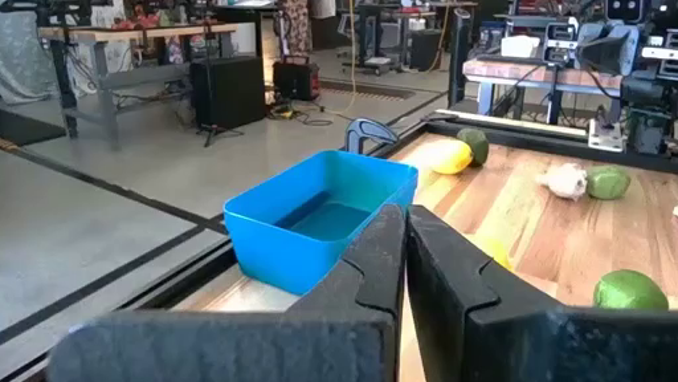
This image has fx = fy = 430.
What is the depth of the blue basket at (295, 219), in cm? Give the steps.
Physical span ≈ 20.6 cm
Opposite edges: (238, 261), (414, 167)
Span in pixels = √((414 - 238)² + (261 - 167)²) = 200 px
Depth = focal length × physical span / span in pixels = 430 × 20.6 / 200 = 44.3 cm
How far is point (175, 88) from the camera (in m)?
4.098
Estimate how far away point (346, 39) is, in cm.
594.1
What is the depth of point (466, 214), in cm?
51.3
